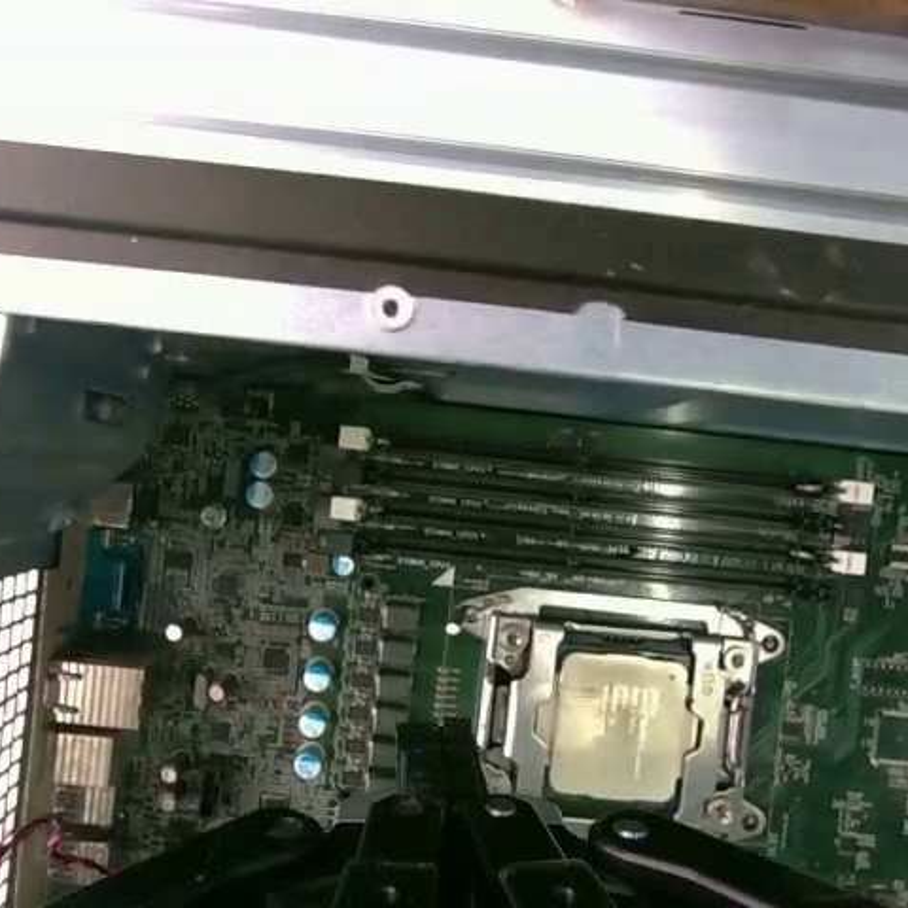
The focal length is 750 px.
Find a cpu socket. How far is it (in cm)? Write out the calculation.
Location: (615, 700)
Opposite edges: (482, 701), (749, 726)
Span in the image = sqrt((749 - 482)^2 + (726 - 701)^2) = 268 px
True span ≈ 8.2 cm
Distance from the camera = focal length * true span / span in the image = 750 * 8.2 / 268 = 22.9 cm
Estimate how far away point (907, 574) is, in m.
0.234
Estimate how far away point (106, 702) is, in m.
0.199
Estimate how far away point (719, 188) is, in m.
0.261
